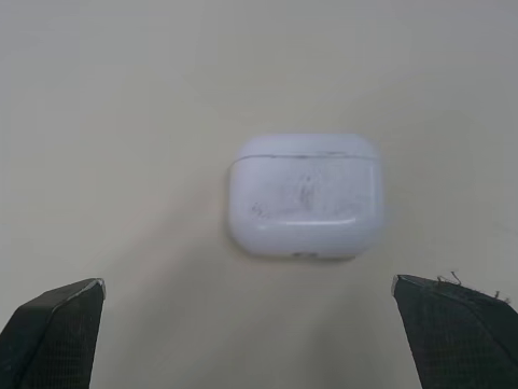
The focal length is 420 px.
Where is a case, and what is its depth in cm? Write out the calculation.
Pixel: (306, 195)
Edge pixels: (227, 196), (383, 196)
Size in the image = 383 - 227 = 156 px
Real size: about 4.7 cm
Depth = focal length * real size / size in the image = 420 * 4.7 / 156 = 12.7 cm
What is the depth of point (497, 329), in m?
0.07
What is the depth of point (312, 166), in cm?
12.7
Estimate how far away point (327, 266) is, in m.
0.14
